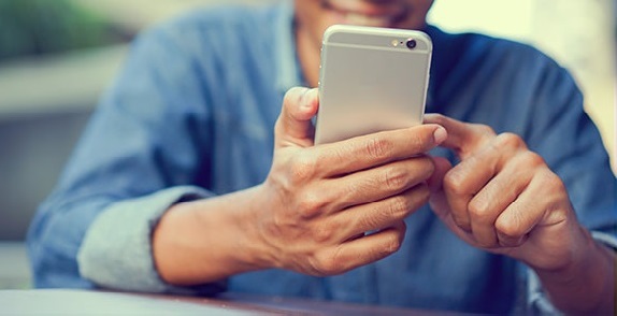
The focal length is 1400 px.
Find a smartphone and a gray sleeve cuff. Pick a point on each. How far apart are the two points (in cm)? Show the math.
Smartphone: pixel (371, 81), depth ≈ 86.1 cm
Gray sleeve cuff: pixel (132, 244), depth ≈ 99.2 cm
Offset across the image ≈ 19.6 cm
Depth offset = 99.2 - 86.1 = 13.1 cm
Distance = sqrt(offset across the image^2 + depth offset^2) = sqrt(19.6^2 + 13.1^2) = 23.6 cm
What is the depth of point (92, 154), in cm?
112.5
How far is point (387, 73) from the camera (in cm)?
86.0
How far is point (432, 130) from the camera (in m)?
0.855
